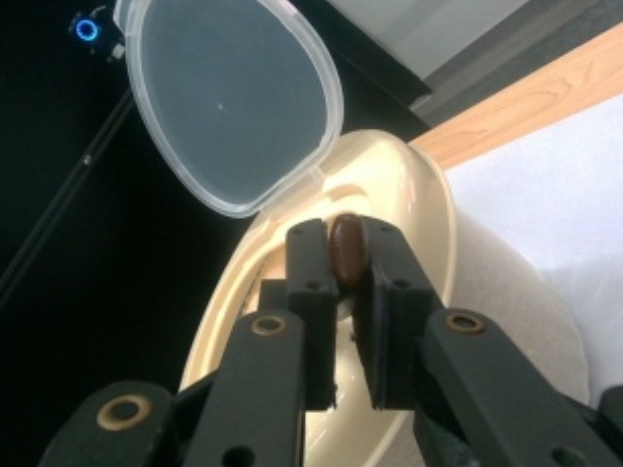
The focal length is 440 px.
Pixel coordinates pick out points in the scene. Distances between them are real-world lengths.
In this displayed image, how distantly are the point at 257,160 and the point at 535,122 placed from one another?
0.254 metres

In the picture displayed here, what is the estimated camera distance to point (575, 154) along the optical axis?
0.980ft

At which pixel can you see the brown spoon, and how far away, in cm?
[346,247], 9.5 cm

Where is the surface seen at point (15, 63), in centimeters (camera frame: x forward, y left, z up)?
(114.6, 79.7, 45.7)

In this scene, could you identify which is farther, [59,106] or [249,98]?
[59,106]

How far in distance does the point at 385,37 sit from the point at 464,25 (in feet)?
1.057

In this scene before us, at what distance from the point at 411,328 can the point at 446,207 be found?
0.309ft

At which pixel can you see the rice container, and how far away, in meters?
(417, 211), 0.159 meters

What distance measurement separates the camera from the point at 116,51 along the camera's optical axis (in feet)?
4.304

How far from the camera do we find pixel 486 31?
179.8cm

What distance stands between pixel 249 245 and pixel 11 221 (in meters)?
1.047

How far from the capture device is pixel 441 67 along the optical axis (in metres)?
1.989

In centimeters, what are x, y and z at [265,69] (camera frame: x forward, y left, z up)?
(20.6, 2.2, 7.7)

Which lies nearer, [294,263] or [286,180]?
[294,263]

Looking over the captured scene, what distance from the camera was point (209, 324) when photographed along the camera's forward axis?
28.7cm

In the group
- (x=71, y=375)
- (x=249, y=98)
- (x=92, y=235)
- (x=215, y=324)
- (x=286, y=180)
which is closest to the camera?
(x=249, y=98)

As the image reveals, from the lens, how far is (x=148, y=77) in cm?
26.3

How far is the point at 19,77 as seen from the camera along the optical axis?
1.143m

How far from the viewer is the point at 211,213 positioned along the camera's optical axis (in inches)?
53.22

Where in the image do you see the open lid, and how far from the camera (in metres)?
(225, 89), 0.234 metres
